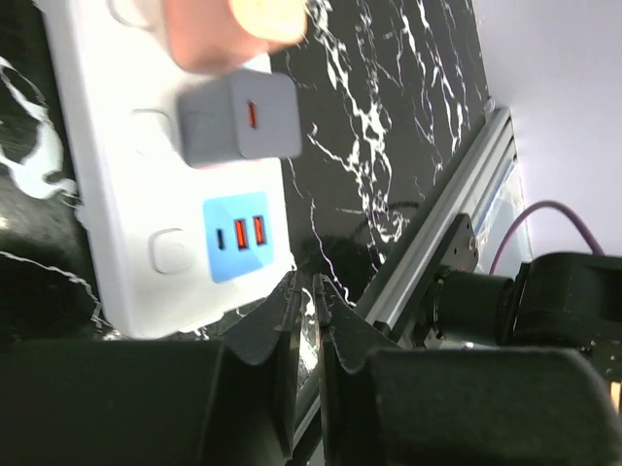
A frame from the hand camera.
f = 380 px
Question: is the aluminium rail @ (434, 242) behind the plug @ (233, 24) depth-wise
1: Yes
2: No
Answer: 1

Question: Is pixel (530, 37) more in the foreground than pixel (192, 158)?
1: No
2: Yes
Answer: 1

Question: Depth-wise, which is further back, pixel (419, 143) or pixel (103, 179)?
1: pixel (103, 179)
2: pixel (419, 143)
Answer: 2

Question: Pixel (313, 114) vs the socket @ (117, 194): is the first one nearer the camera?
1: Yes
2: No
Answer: 2

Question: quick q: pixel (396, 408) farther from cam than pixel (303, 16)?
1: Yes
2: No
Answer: 2

